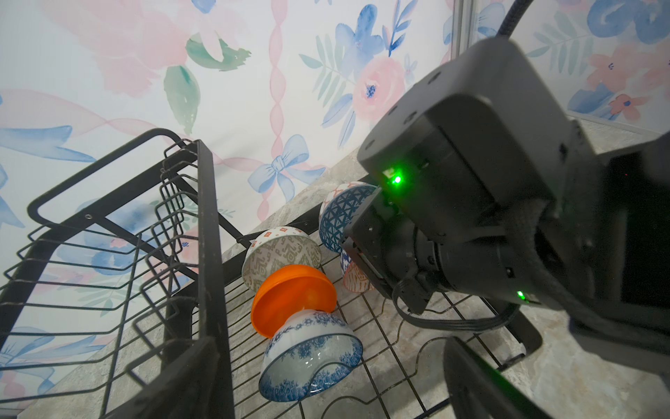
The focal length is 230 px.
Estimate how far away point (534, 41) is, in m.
0.460
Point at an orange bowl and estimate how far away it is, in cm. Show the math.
Pixel: (308, 287)
Edge pixels: (250, 313), (329, 280)
Size in pixels = sqrt((329 - 250)**2 + (313 - 280)**2) = 86 px
Actual size ~ 10.0 cm
Distance = focal length * actual size / size in pixels = 230 * 10.0 / 86 = 26.7 cm
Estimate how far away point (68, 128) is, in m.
0.307
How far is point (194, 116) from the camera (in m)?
0.373
